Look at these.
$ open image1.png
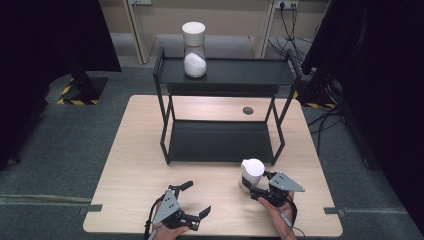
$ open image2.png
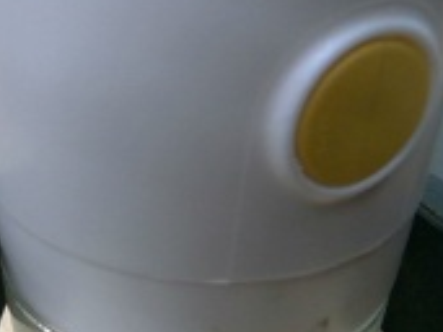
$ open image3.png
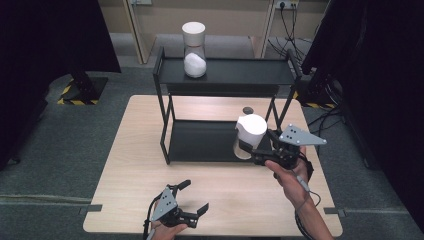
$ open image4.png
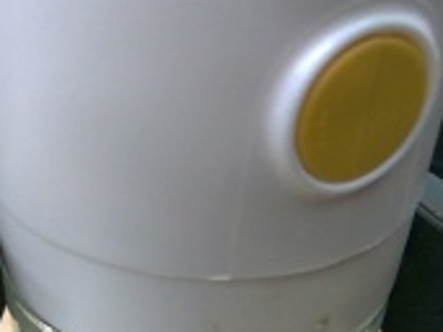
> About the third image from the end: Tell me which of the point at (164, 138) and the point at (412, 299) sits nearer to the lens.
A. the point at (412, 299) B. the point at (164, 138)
B
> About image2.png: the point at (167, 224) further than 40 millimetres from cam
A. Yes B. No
A
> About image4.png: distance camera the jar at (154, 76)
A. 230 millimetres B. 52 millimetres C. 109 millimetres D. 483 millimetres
B
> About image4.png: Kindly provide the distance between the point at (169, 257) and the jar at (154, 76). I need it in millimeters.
21 millimetres
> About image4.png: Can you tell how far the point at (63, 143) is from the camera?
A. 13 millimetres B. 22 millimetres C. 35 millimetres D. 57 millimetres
D
